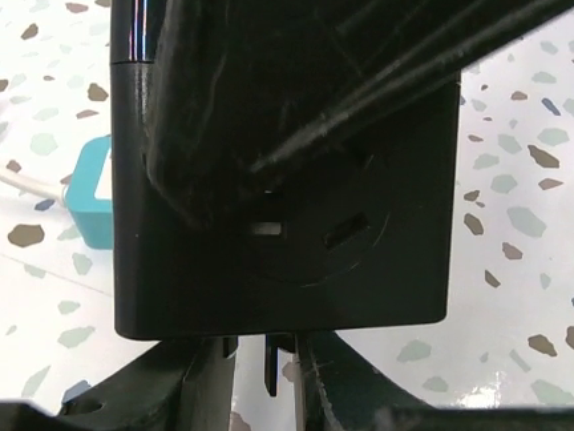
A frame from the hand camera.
Need the farther of the surface at x=9, y=88 and the surface at x=257, y=294 from the camera.

Of the pair the surface at x=9, y=88 and the surface at x=257, y=294, the one farther out is the surface at x=9, y=88.

Estimate the distance between the camera and the surface at x=526, y=419.

The surface at x=526, y=419 is at a depth of 0.033 meters.

Can you tell me whether the surface at x=209, y=313 or the surface at x=89, y=212 is closer to the camera?

Between the surface at x=209, y=313 and the surface at x=89, y=212, the one closer to the camera is the surface at x=209, y=313.

What's the depth of the surface at x=508, y=250 in this frame?

The camera sees the surface at x=508, y=250 at a depth of 0.256 meters.

Let me check the distance from the surface at x=9, y=88 to the surface at x=89, y=212.

Straight-line distance, the surface at x=9, y=88 to the surface at x=89, y=212: 0.155 meters.

